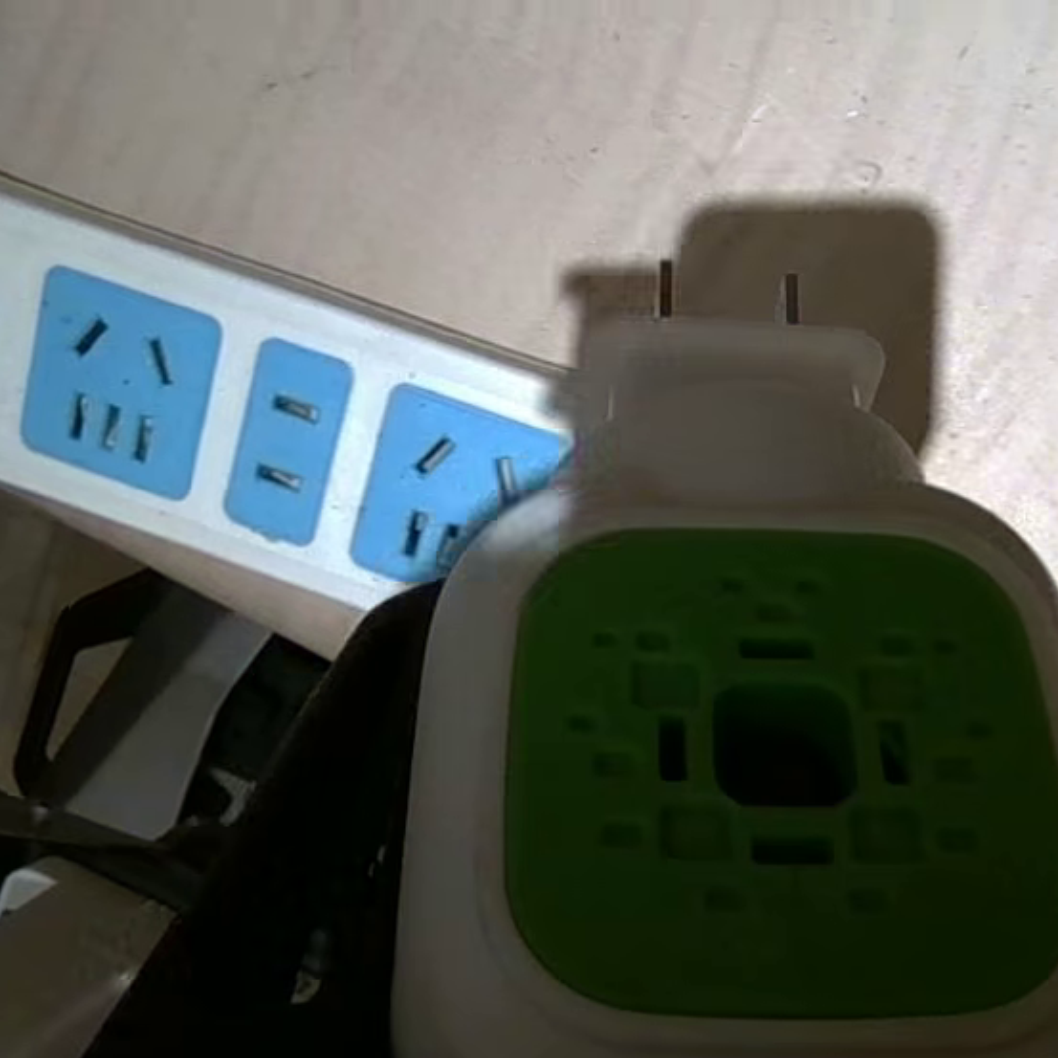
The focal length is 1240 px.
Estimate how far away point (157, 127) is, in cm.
22.2
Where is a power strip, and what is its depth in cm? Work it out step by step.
Location: (242, 418)
Edge pixels: (103, 534), (203, 246)
Size in the image = √((203 − 103)² + (534 − 246)²) = 305 px
Physical size ≈ 5.9 cm
Depth = focal length × physical size / size in the image = 1240 × 5.9 / 305 = 24.0 cm
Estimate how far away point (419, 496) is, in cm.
22.1
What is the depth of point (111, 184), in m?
0.226
